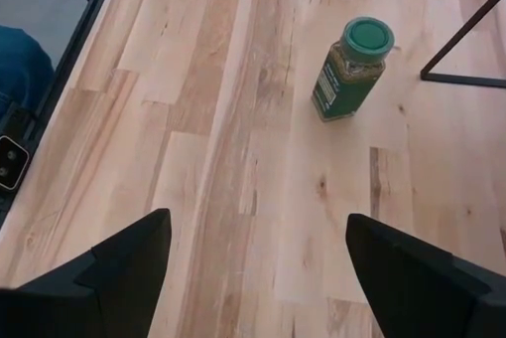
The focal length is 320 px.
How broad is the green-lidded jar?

5.3 centimeters

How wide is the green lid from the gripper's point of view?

4.2 centimeters

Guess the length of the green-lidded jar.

11.0 centimeters

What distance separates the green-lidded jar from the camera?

29.6 centimeters

